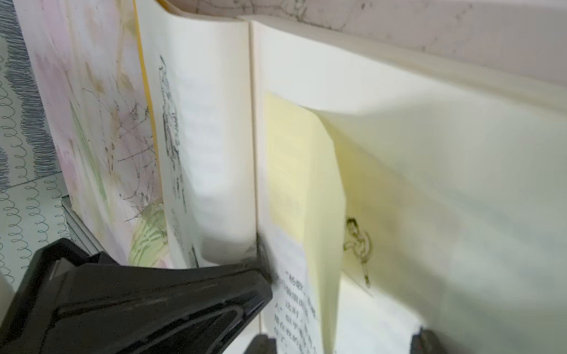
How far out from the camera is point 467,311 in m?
0.09

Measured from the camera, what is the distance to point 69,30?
1.132 feet

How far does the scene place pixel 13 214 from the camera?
61.2cm

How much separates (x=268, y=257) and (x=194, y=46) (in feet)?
0.29

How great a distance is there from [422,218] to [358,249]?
3.0 centimetres

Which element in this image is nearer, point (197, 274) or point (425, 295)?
point (425, 295)

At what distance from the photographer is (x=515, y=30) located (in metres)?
0.08

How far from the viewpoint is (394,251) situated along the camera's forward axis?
0.11 m

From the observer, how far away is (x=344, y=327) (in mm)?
138

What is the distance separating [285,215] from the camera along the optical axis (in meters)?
0.15

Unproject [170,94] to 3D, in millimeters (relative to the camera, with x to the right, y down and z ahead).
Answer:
(-45, -33, 159)

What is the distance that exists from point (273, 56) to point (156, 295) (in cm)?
10.2

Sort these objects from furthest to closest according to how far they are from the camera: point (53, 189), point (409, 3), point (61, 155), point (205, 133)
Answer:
point (53, 189), point (61, 155), point (205, 133), point (409, 3)

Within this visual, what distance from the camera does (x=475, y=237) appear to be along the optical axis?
83mm

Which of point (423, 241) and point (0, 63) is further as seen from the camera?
point (0, 63)

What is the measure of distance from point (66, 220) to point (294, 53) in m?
0.65

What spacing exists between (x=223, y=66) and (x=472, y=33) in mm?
85

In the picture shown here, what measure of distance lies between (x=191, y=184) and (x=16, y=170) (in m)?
0.55

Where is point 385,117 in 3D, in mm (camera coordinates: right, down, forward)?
(27, -15, 93)

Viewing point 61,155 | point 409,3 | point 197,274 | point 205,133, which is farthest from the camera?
point 61,155

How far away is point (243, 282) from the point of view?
166 mm

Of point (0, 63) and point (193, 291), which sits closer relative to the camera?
point (193, 291)

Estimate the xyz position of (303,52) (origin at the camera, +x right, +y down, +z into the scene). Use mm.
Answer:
(7, -36, 111)
